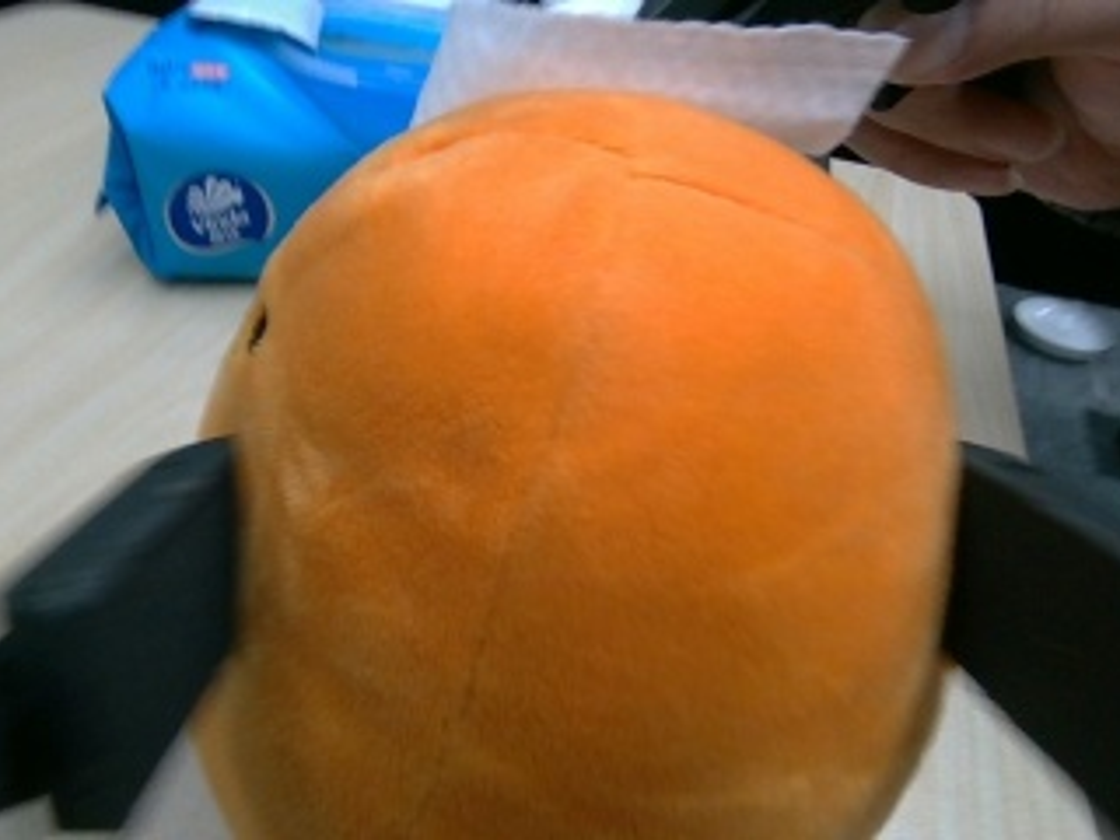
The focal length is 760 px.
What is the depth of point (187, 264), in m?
0.266
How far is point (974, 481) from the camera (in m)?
0.080
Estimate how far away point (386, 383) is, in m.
0.071
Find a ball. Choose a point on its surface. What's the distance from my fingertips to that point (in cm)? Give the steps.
Where the fingertips would meet: at (579, 464), depth ≈ 11.2 cm
Ball: at (575, 474), depth ≈ 6.7 cm
Ahead = object depth - fingertip depth = 6.7 - 11.2 = -4.5 cm
Right of the fingertips ≈ -0.5 cm
Down from the fingertips ≈ -0.2 cm
Straight-line distance = √(ahead² + right² + down²) = √((-4.5)² + (-0.5)² + (-0.2)²) = 4.5 cm
